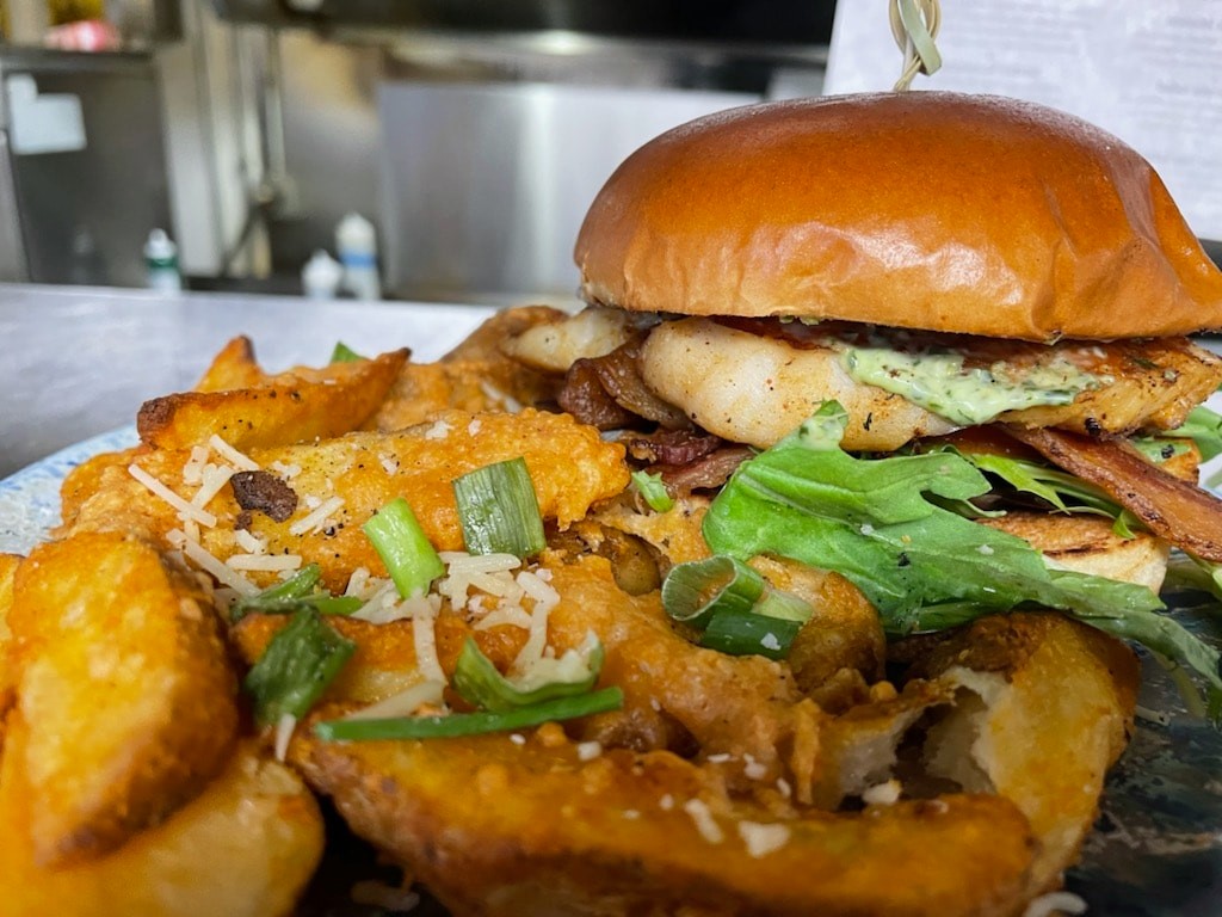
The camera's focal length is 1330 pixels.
Question: What is the distance between the shredded parmesan cheese at x=402, y=702 and the fried potato wedge at x=628, y=663, measured point to point? (Unit: mm)
Answer: About 31 mm.

Question: What's the physical length of the sliced green onion at x=473, y=719? (Unit: mm)
Answer: 37 mm.

Question: Tell me the width of the fried potato wedge at x=628, y=663 in the real world. (Unit: mm)
Answer: I'd estimate 23 mm.

Question: What's the camera depth reading for the shredded parmesan cheese at x=402, y=702? (Unit: mm)
Answer: Estimated at 164 mm.

